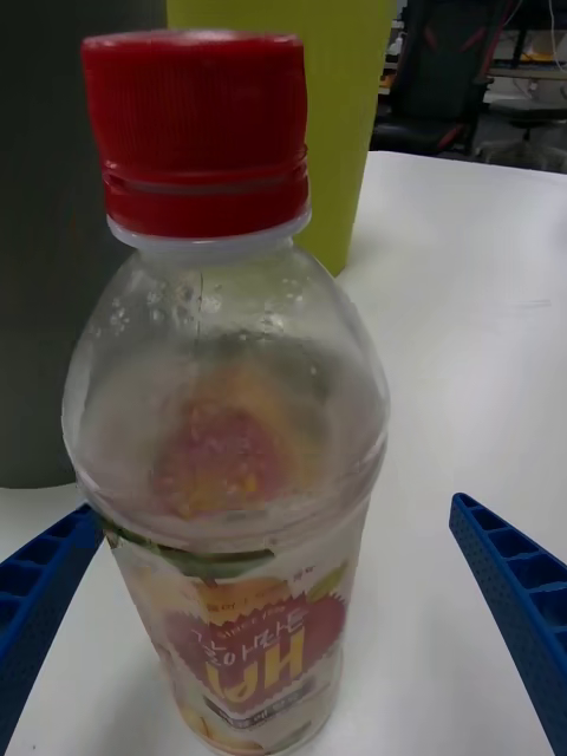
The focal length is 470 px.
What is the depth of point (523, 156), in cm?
348.3
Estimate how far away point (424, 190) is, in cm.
67.4
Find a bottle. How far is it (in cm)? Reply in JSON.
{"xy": [230, 431], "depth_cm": 7.3}
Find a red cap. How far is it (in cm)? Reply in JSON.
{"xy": [174, 135], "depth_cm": 5.6}
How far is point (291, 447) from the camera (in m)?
0.07
